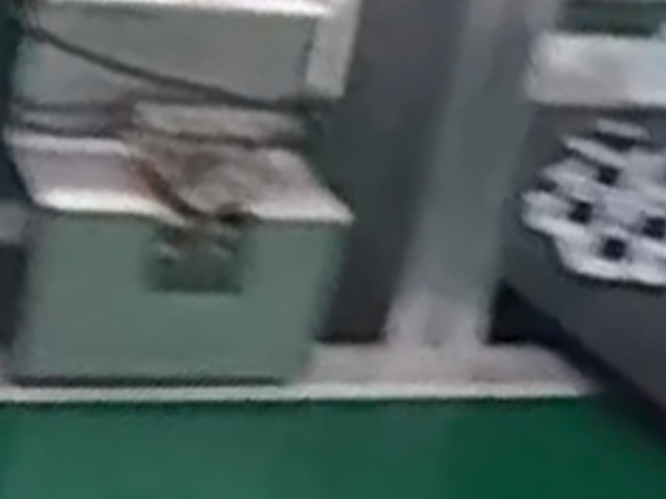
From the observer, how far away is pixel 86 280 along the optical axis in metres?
0.844

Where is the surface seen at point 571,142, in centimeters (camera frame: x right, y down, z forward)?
(12.5, -5.7, 119.2)

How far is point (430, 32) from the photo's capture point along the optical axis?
955mm

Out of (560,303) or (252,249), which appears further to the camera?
(560,303)

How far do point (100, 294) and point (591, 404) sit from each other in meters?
0.230

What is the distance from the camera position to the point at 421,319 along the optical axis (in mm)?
956

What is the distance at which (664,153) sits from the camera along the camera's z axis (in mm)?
1185

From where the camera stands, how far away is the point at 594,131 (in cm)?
119.9

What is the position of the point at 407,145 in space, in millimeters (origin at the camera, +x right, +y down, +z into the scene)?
(32, -45, 959)

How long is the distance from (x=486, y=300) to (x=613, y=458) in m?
0.085

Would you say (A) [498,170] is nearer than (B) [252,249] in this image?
No

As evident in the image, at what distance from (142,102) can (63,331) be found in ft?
0.307

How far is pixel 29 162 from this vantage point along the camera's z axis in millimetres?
843

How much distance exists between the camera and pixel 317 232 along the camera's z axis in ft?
2.821

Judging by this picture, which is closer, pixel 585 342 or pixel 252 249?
pixel 252 249

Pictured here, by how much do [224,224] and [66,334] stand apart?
7.4 cm

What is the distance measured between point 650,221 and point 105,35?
35.9 cm

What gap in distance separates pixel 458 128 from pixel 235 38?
124mm

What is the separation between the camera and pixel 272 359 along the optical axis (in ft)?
2.856

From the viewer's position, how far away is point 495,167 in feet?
3.116

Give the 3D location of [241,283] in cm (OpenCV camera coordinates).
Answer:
(-3.5, 1.3, 86.2)
